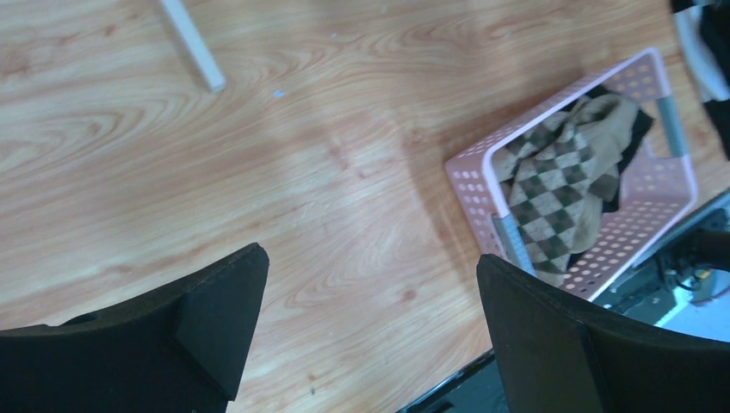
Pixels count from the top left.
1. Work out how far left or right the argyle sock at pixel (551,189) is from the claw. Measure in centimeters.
Right by 19.8 cm
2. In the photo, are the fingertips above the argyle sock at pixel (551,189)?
No
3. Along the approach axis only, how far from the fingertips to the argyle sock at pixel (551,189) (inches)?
Around 8.1 in
